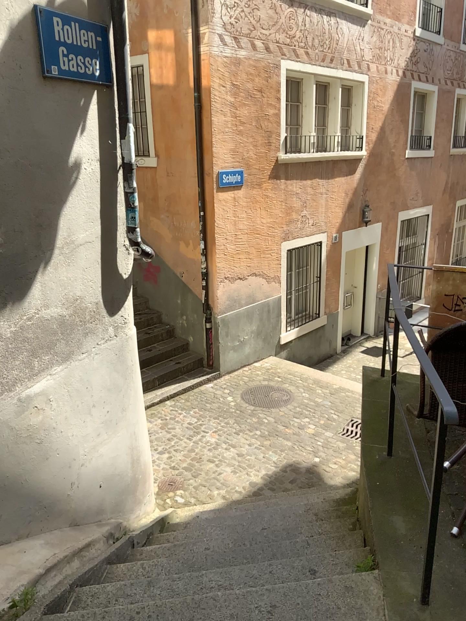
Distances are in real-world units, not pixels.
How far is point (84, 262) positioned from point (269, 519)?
2.14 m

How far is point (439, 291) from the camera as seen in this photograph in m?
3.73

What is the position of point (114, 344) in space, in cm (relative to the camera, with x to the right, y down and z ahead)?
(-75, 22, 322)

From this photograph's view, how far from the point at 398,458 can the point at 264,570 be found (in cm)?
105

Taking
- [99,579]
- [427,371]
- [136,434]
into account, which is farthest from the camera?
[136,434]

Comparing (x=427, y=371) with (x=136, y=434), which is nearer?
(x=427, y=371)

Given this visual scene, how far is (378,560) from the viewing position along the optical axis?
2375 millimetres

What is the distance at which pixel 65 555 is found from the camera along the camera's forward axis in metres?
2.63

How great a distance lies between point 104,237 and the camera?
2969 millimetres

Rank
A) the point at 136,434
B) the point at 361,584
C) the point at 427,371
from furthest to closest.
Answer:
the point at 136,434 → the point at 427,371 → the point at 361,584

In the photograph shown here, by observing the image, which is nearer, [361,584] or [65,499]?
[361,584]

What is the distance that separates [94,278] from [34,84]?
105cm

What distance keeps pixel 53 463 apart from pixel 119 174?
166 centimetres

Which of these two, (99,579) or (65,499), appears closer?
(99,579)

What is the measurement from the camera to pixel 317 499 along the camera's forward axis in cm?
411

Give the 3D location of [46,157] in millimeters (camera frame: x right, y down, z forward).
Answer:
(-898, -722, 2475)

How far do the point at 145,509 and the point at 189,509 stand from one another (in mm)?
493

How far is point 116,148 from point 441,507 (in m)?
2.56

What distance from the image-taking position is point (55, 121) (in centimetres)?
250

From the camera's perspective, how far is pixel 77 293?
9.34 ft

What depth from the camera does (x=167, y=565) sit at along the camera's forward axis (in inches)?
108

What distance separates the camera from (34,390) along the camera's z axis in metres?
2.64

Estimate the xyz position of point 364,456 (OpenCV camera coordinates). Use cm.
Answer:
(76, 86, 300)
